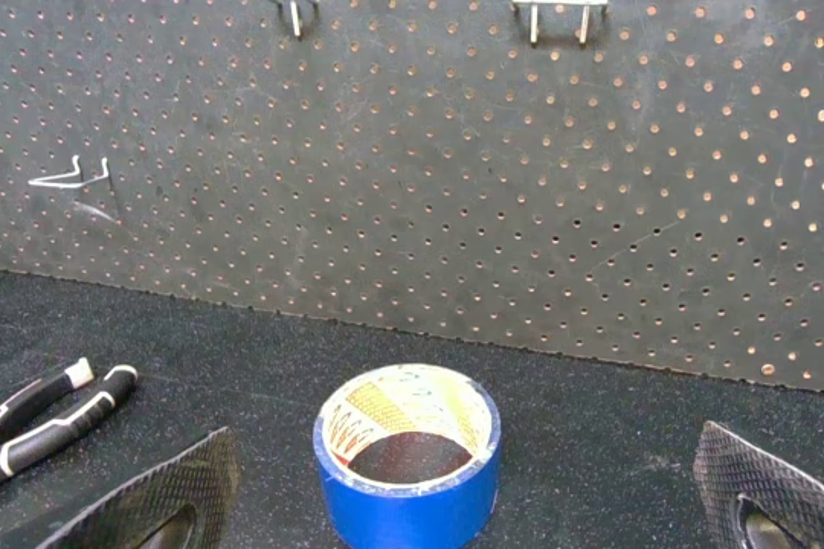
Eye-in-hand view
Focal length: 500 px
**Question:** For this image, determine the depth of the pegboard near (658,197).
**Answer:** about 31.4 cm

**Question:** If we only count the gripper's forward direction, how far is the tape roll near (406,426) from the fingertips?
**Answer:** about 14.9 cm

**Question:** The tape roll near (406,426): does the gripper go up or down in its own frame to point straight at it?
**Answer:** down

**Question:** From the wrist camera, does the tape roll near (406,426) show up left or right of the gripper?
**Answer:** left

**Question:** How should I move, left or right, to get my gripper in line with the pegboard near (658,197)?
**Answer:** right

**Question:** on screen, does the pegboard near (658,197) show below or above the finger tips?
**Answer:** above

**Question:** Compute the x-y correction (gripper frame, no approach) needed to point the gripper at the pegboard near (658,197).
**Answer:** right by 11.6 cm; down by 3.0 cm

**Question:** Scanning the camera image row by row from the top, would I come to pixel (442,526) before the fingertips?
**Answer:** no

